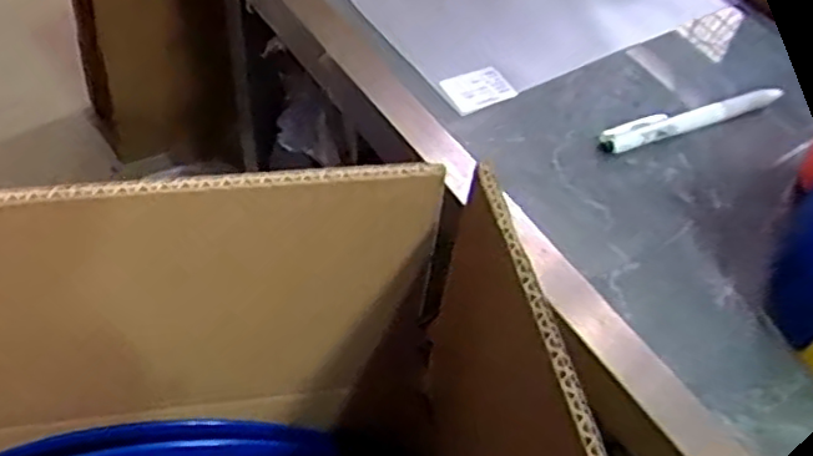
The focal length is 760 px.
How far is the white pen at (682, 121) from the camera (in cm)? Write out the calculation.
Edge pixels: (599, 146), (780, 89)
Actual span across the line of sight: about 11.6 cm
Span in pixels = sqrt((780 - 599)^2 + (146 - 89)^2) = 190 px
Distance = focal length * actual span / span in pixels = 760 * 11.6 / 190 = 46.4 cm
